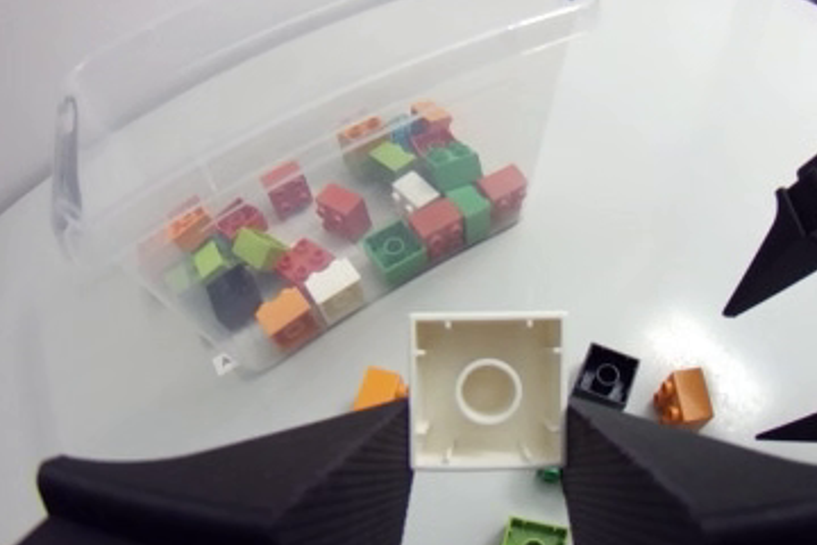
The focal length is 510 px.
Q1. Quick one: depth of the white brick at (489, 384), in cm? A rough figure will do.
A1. 11 cm

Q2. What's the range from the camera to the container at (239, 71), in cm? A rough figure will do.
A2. 30 cm

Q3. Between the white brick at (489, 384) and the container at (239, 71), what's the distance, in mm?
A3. 306 mm

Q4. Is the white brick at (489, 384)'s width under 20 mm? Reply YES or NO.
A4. NO

